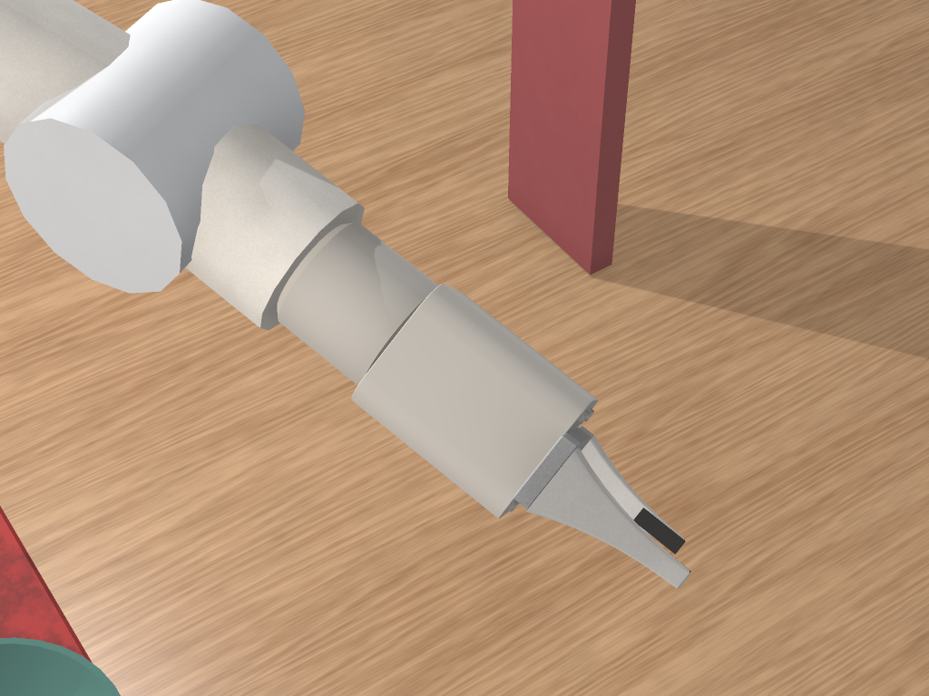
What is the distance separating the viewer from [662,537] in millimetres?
554

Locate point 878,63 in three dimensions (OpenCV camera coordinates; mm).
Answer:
(633, -435, 2345)

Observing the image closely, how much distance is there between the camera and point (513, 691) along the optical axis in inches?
62.29

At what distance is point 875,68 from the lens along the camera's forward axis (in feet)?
7.667

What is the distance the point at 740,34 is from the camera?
2.399m

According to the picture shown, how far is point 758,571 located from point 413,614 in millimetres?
383

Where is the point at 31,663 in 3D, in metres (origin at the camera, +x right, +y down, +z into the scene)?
(-0.184, 0.134, 0.653)

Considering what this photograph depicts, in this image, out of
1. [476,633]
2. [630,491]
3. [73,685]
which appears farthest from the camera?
[476,633]

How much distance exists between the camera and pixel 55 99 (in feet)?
1.648

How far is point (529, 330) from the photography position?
1.947 meters

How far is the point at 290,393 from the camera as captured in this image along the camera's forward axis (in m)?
1.872

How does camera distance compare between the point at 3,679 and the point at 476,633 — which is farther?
the point at 476,633

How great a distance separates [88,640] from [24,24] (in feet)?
4.016

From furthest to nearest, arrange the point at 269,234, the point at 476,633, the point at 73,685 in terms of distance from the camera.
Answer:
the point at 476,633 > the point at 73,685 > the point at 269,234

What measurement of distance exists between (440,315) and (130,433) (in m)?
1.402

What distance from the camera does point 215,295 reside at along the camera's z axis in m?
1.992

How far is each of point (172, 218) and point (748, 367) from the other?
4.853 ft

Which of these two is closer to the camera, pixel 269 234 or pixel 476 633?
pixel 269 234

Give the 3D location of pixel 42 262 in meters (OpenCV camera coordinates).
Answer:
(-0.561, -0.114, 2.038)

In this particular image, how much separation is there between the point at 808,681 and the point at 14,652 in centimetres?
110.7

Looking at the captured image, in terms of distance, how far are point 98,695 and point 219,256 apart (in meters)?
0.232

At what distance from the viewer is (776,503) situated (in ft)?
5.751
